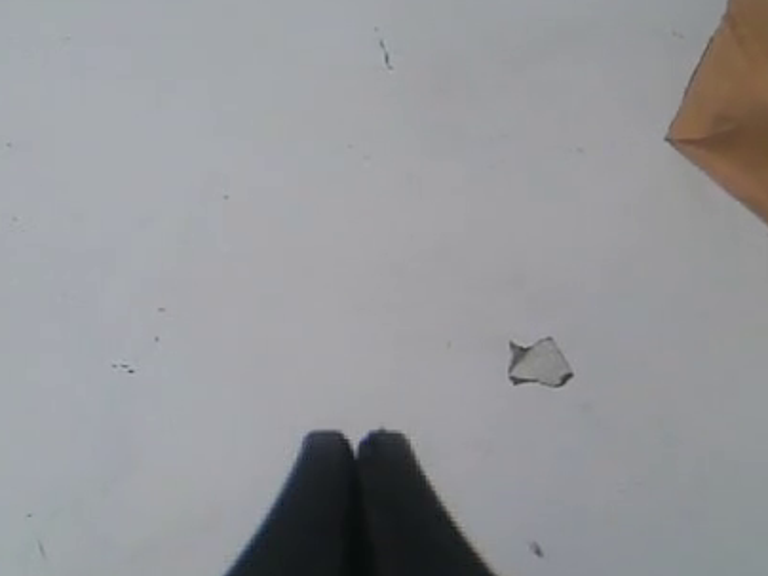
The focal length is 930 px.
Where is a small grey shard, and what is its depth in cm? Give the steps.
Pixel: (540, 364)
Endpoints: (510, 362), (567, 362)
Span in pixels = 567 - 510 = 57 px
Physical span ≈ 1.9 cm
Depth = focal length * physical span / span in pixels = 930 * 1.9 / 57 = 31.0 cm
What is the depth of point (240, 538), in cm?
26.3
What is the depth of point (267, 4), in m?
0.518
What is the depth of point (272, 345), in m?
0.321
